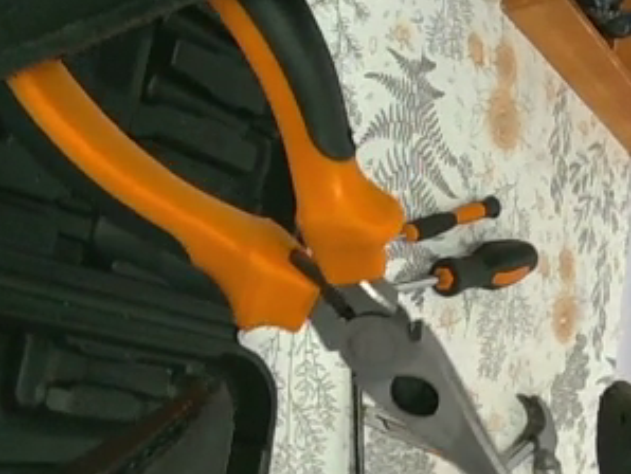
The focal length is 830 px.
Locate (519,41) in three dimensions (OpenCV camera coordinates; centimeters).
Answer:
(14.9, -14.3, 60.2)

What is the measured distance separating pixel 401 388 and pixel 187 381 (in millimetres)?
193

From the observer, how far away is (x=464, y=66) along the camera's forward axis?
0.550 meters

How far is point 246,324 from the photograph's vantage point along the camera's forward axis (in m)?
0.166

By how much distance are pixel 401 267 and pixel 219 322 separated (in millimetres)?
168

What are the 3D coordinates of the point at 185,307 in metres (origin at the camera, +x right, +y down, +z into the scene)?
(-0.052, 0.029, 0.345)

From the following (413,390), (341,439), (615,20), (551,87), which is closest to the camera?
(413,390)

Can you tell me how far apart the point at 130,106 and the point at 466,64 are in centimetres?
28.3

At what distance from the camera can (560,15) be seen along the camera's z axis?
572 millimetres

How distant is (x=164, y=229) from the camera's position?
0.529 ft

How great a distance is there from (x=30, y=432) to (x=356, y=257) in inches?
8.01

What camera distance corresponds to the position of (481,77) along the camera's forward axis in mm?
565

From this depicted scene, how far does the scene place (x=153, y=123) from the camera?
34.4cm

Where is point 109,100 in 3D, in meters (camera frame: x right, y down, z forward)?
(-0.078, -0.052, 0.332)

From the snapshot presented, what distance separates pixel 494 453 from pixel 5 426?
7.86 inches

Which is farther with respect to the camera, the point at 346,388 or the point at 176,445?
the point at 346,388

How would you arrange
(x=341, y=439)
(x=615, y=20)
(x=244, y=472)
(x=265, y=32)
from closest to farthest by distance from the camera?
(x=265, y=32), (x=244, y=472), (x=341, y=439), (x=615, y=20)

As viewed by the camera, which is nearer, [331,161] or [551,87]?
[331,161]

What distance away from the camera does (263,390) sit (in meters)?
0.373

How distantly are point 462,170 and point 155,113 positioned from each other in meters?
0.256

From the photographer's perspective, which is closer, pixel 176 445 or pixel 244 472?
pixel 176 445

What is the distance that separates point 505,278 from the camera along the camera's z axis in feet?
1.740

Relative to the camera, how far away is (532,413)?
592mm
